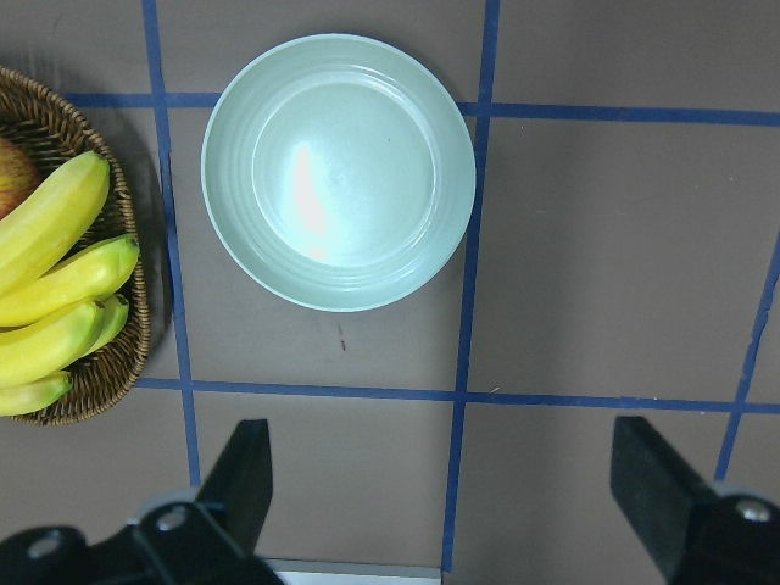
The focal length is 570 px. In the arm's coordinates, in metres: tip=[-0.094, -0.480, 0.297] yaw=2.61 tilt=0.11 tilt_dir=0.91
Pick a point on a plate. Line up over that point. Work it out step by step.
Plate: at (338, 171)
Going straight down, the gripper lands at: (428, 226)
Gap right in the picture ≈ -0.066 m
Gap up in the picture ≈ 0.041 m
Picture right, in the arm's axes = (cos(yaw), sin(yaw)) = (cos(2.61), sin(2.61)) = (-0.862, 0.507)
Picture up, in the arm's axes = (-sin(yaw), cos(yaw)) = (-0.507, -0.862)
Move = gap right * picture right + gap up * picture up = -0.066 * (-0.862, 0.507) + 0.041 * (-0.507, -0.862) = (0.036, -0.069) m
Goal = tip + move = (-0.094, -0.480) + (0.036, -0.069) = (-0.058, -0.549) m
Length of the move = sqrt(0.036^2 + (-0.069)^2) = 0.078 m
Lined up to begin with (within 0.02 m)? 0.078 >= 0.02, so no
